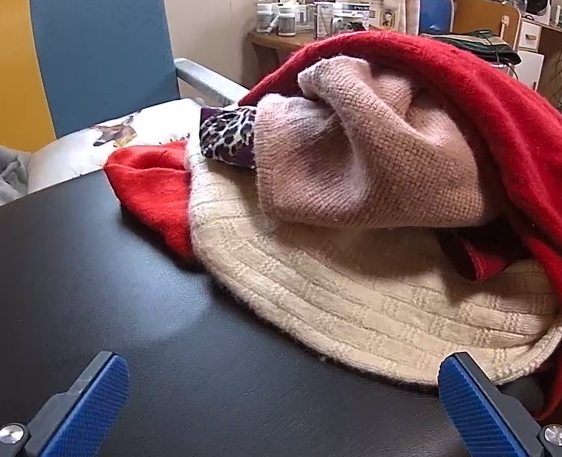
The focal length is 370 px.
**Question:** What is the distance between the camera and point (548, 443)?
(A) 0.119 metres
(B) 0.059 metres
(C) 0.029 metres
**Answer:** (B)

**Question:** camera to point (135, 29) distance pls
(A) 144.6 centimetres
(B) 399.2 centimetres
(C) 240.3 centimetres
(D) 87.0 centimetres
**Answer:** (D)

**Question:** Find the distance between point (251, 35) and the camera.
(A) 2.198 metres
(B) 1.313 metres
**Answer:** (B)

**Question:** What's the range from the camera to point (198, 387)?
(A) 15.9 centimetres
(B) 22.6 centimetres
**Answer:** (B)

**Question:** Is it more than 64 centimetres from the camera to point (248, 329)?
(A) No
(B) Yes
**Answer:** (A)

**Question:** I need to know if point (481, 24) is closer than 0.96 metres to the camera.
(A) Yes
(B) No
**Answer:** (B)

